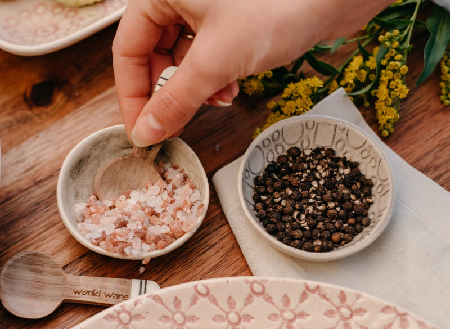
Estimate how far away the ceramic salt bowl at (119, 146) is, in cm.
38.8
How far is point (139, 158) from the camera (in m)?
0.390
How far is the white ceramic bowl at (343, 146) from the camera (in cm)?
38.7
